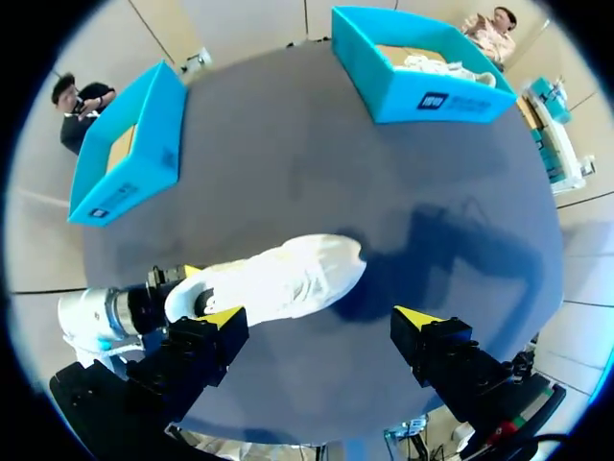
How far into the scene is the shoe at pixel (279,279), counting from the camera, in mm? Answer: About 227 millimetres.
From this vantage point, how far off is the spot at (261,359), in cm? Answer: About 30.0 centimetres.
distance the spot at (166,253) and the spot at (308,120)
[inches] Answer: About 15.0 inches.
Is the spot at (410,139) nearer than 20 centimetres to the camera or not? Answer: No.
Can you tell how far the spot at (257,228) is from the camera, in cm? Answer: About 31.9 centimetres.
